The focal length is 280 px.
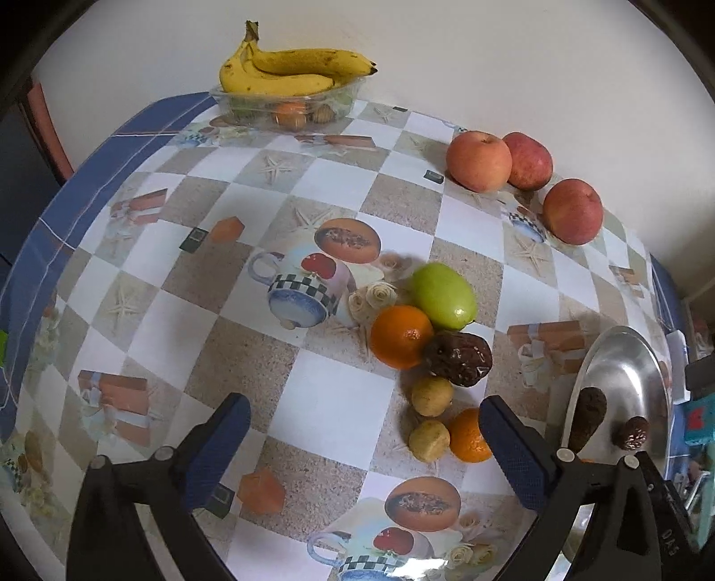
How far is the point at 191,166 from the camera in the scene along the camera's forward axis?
23.3 cm

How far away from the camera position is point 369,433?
0.158 metres

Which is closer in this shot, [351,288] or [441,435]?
[441,435]

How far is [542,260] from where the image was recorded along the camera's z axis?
0.734 feet

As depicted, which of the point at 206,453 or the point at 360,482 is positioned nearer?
the point at 206,453

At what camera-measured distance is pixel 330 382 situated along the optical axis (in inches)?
6.65

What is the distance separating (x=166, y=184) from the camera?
0.724ft

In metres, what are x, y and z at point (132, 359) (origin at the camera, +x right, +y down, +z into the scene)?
(-0.174, 0.035, 0.153)

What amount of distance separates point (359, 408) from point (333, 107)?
312 millimetres

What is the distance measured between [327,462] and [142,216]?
285 mm

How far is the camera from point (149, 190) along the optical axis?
8.52 inches

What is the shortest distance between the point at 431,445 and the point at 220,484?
132 millimetres

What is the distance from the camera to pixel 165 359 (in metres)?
0.158

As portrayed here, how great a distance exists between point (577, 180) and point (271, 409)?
0.366 m

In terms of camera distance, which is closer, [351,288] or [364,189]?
[351,288]

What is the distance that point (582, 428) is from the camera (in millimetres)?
147

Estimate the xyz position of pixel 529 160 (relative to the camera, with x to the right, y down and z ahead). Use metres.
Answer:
(0.193, -0.177, 0.235)
